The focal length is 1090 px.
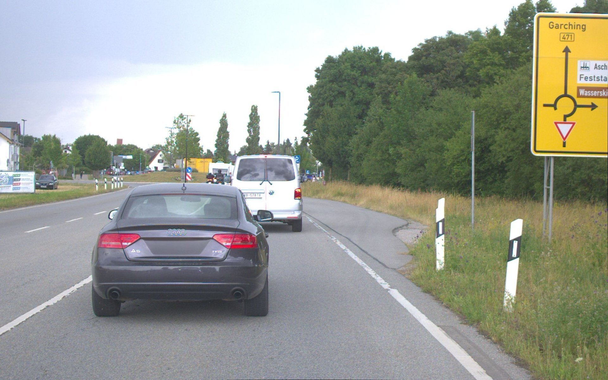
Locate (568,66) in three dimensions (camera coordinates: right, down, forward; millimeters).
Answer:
(5453, -2445, 22222)

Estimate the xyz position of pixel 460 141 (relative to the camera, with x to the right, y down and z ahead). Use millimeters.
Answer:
(7989, -2262, 54816)

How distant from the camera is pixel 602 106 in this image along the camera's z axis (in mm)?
24436

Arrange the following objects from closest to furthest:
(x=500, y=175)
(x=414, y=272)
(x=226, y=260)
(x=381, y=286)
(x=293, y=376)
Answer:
(x=293, y=376), (x=226, y=260), (x=381, y=286), (x=414, y=272), (x=500, y=175)

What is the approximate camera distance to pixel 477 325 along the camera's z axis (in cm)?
1099

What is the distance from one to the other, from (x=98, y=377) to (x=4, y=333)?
8.28 ft

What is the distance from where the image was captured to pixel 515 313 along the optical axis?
38.3 ft

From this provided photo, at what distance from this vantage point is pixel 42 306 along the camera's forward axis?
1234 cm

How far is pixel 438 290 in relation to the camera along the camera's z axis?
1396 cm

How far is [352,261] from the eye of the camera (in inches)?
746

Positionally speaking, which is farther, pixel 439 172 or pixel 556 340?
pixel 439 172

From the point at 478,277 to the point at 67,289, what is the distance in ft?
18.6

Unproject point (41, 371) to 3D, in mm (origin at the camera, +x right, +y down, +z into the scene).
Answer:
(-2001, 1411, 8320)

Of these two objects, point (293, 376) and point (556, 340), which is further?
point (556, 340)

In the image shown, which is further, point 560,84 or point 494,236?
point 494,236

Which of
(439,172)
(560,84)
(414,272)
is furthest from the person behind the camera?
(439,172)

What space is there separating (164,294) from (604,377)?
4.17m

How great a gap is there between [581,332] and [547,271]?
8.59 metres

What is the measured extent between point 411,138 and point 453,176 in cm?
996

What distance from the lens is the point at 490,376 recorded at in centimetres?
842

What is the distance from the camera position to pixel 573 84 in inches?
876

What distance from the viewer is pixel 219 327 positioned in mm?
10728

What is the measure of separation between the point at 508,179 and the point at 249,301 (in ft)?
139
